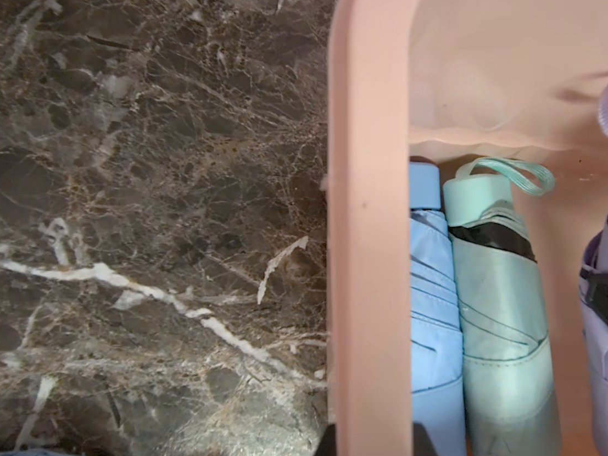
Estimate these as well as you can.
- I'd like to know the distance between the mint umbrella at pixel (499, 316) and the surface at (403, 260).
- around 11.6 centimetres
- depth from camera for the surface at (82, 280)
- around 19.8 centimetres
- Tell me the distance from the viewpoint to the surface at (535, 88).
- around 12.4 centimetres
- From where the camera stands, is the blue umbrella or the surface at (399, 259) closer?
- the surface at (399, 259)
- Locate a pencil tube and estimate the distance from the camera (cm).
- pencil tube not found
